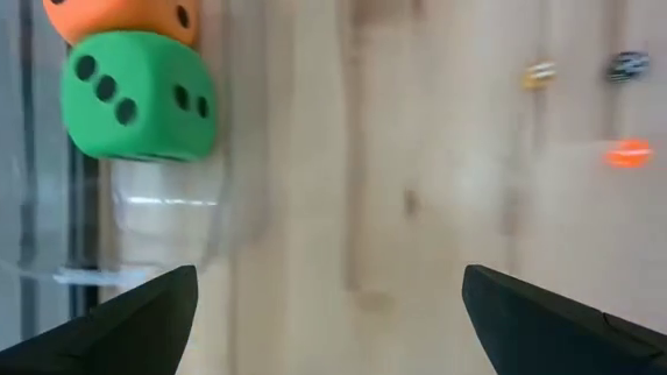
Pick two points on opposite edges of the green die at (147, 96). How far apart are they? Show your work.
Actual span: about 10.6 cm
Edges: (62, 96), (214, 96)
Span in the image = 214 - 62 = 152 px
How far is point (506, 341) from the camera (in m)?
0.088
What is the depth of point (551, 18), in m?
0.247
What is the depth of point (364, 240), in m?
0.285
